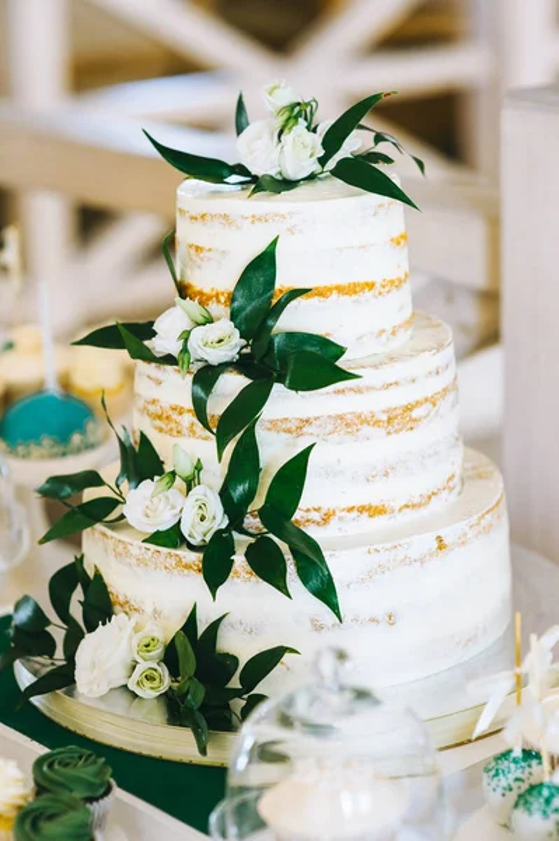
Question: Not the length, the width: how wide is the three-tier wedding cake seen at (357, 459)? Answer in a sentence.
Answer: The real width of the three-tier wedding cake seen at (357, 459) is roughly 0.24 m.

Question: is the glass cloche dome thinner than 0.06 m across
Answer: no

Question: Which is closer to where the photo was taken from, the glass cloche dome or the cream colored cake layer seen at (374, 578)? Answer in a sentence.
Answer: When the glass cloche dome and the cream colored cake layer seen at (374, 578) are compared by distance to the camera, the closer is the glass cloche dome.

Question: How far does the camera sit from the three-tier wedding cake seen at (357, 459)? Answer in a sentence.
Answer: From where the picture was taken, the three-tier wedding cake seen at (357, 459) is about 1.30 m away.

